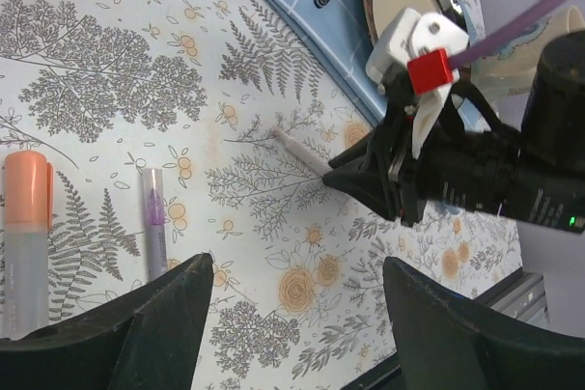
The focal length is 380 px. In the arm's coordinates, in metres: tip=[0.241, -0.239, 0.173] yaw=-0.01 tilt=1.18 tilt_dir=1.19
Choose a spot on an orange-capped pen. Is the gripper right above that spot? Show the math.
Orange-capped pen: at (28, 168)
Going straight down, the gripper lands at: (155, 271)
Error right in the image: about -0.081 m
Error up in the image: about 0.054 m
Image right, in the arm's axes = (cos(yaw), sin(yaw)) = (cos(-0.01), sin(-0.01)) = (1.000, -0.010)
Image up, in the arm's axes = (-sin(yaw), cos(yaw)) = (0.010, 1.000)
Move = error right * image right + error up * image up = -0.081 * (1.000, -0.010) + 0.054 * (0.010, 1.000) = (-0.080, 0.055) m
Goal = tip + move = (0.241, -0.239) + (-0.080, 0.055) = (0.161, -0.184) m
Distance to move = sqrt((-0.080)^2 + 0.055^2) = 0.097 m
Lined up (within 0.02 m)? 0.097 >= 0.02, so no
